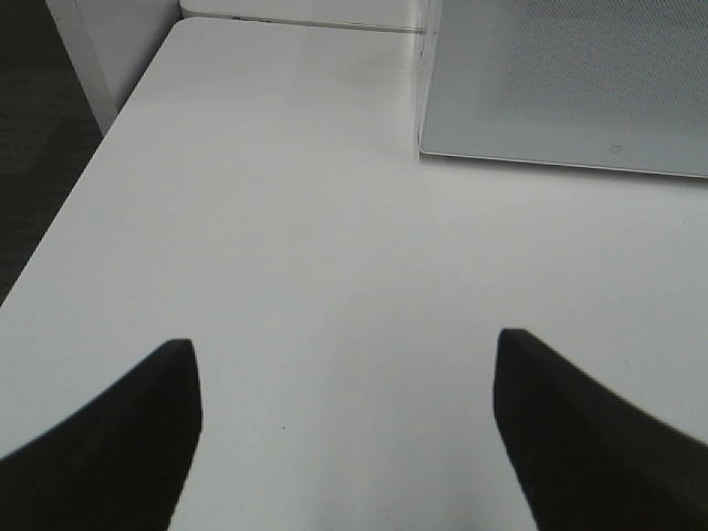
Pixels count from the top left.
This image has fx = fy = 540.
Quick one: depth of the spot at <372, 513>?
33.1 cm
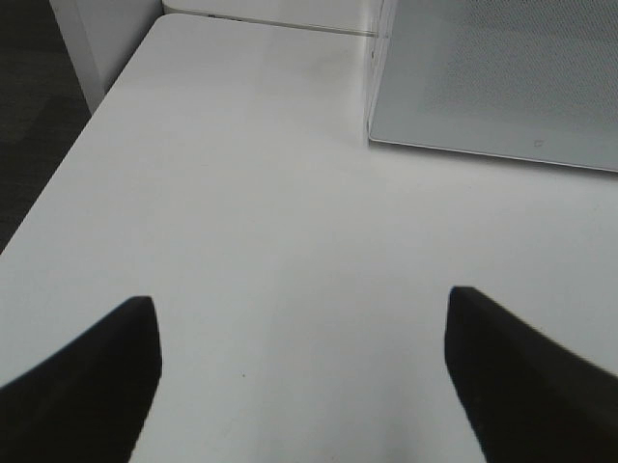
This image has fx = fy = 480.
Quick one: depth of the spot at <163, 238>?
44.3 cm
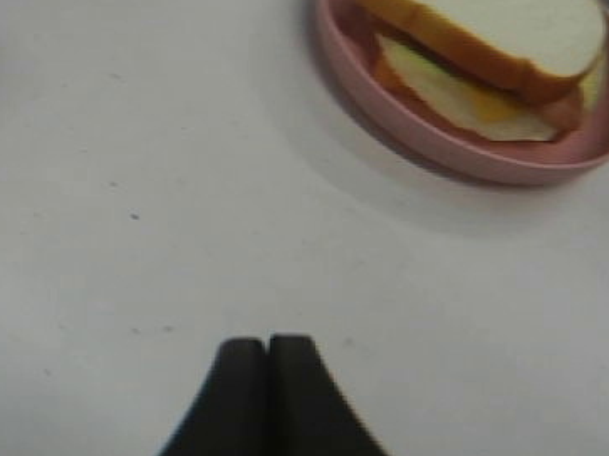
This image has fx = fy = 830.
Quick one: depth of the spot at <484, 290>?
42.0 cm
